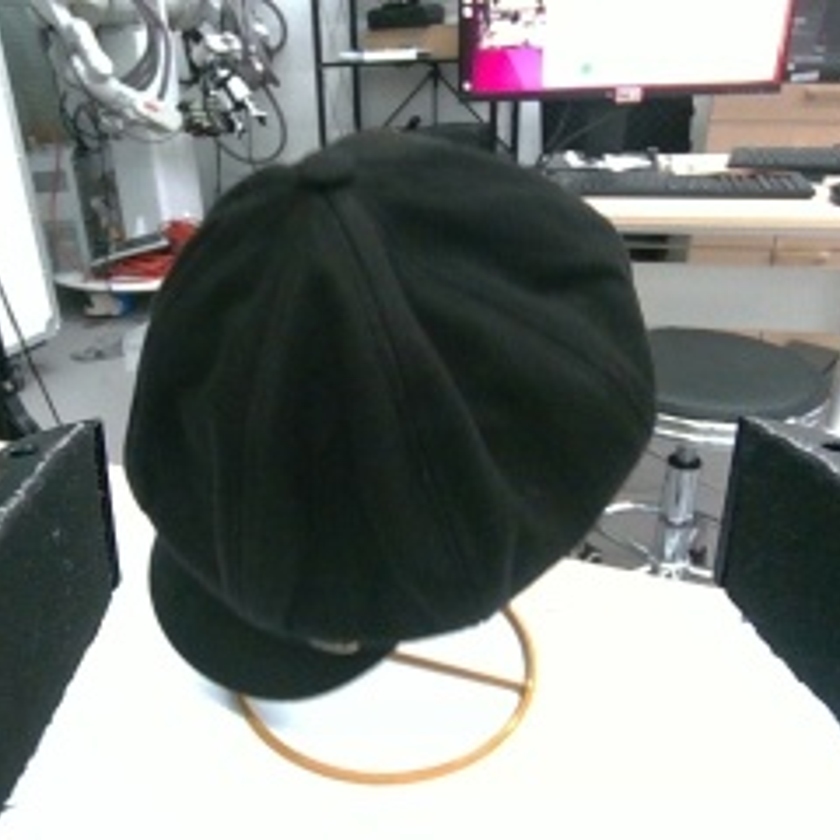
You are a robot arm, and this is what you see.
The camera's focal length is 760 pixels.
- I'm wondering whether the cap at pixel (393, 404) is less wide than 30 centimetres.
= yes
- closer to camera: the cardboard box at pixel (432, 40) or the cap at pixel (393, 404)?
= cap
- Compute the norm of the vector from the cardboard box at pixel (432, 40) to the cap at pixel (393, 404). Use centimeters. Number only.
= 302
